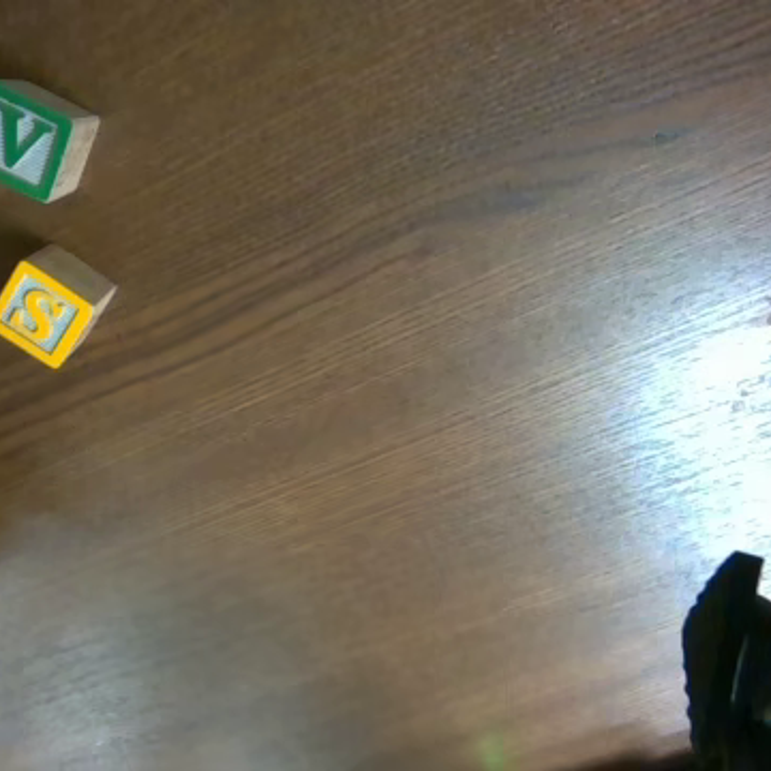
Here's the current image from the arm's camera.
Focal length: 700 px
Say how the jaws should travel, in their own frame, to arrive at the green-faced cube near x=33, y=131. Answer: Looks like 0.085 m left, 0.052 m up and 0.167 m forward.
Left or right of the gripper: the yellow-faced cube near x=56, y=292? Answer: Hmm, left.
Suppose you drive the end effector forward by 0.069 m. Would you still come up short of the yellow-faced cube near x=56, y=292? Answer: yes
